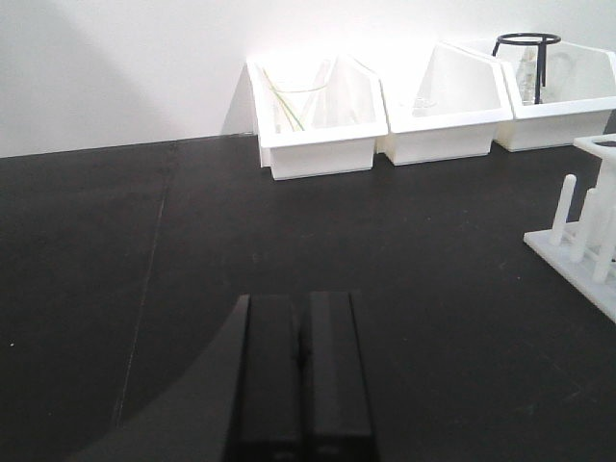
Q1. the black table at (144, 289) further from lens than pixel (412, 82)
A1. Nope.

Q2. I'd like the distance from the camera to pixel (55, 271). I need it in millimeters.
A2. 455 millimeters.

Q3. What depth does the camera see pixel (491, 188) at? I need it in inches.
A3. 21.6 inches.

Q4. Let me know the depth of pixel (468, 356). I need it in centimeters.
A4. 32.8 centimeters.

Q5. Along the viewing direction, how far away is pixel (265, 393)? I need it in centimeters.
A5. 8.3 centimeters.

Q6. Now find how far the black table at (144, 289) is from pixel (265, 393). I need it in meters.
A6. 0.362 meters.

